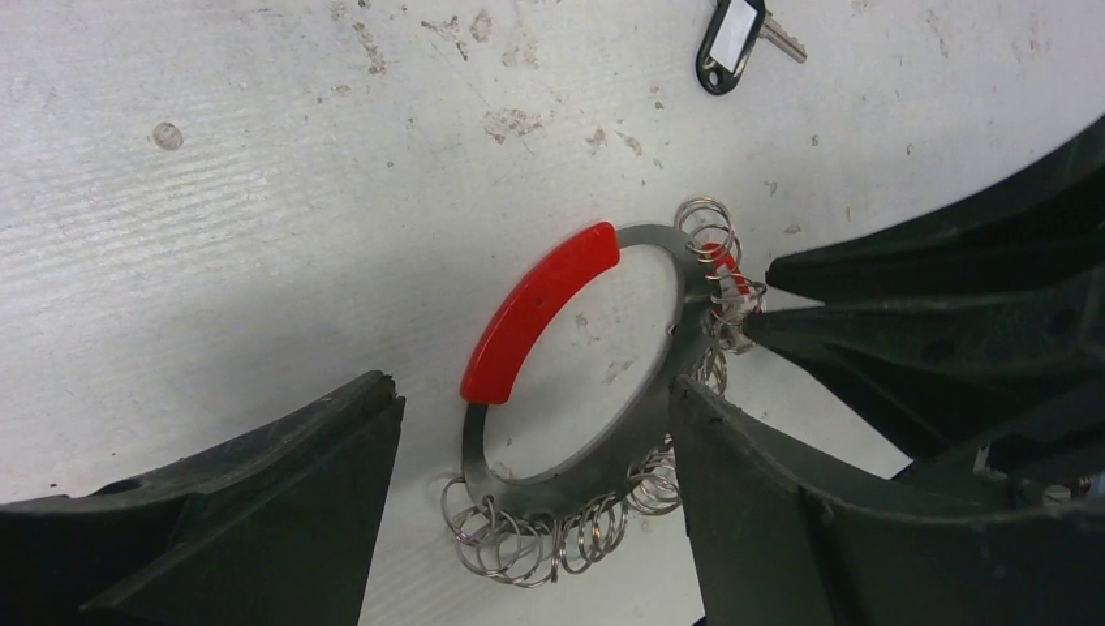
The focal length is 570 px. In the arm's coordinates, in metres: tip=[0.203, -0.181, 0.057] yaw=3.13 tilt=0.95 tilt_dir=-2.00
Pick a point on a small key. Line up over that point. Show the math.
Small key: at (734, 39)
Where the gripper would land: (465, 363)
Error right in the picture ≈ 0.116 m
Error up in the picture ≈ 0.129 m
Picture right, in the arm's axes = (cos(yaw), sin(yaw)) = (cos(3.13), sin(3.13)) = (-1.000, 0.012)
Picture up, in the arm's axes = (-sin(yaw), cos(yaw)) = (-0.012, -1.000)
Move = error right × picture right + error up × picture up = 0.116 × (-1.000, 0.012) + 0.129 × (-0.012, -1.000) = (-0.118, -0.128) m
Target = tip + move = (0.203, -0.181) + (-0.118, -0.128) = (0.085, -0.309) m
Distance to move = √((-0.118)² + (-0.128)²) = 0.174 m
Already lined up (within 0.02 m)? 0.174 ≥ 0.02, so no
